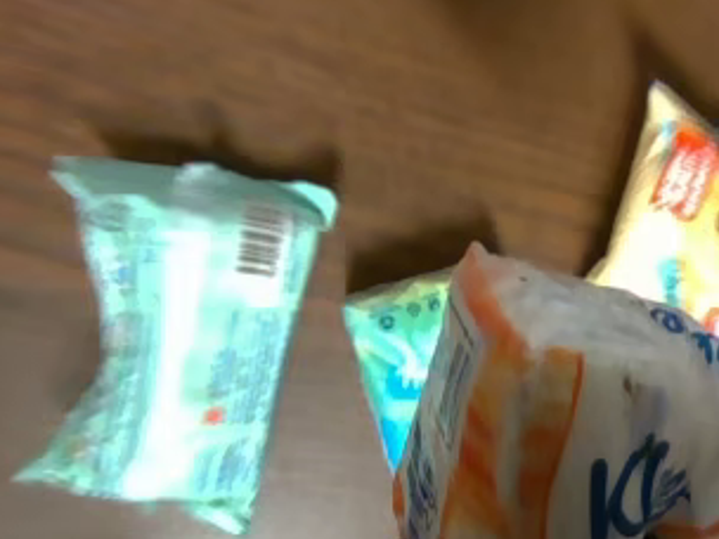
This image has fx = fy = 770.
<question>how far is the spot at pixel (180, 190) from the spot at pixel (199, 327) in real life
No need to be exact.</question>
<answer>43 mm</answer>
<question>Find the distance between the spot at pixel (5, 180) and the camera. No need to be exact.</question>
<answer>277 mm</answer>
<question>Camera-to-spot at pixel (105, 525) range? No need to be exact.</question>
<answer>291 mm</answer>
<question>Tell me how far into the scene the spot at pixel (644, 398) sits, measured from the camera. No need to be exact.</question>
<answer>75 mm</answer>
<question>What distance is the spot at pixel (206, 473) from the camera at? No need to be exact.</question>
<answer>261 mm</answer>
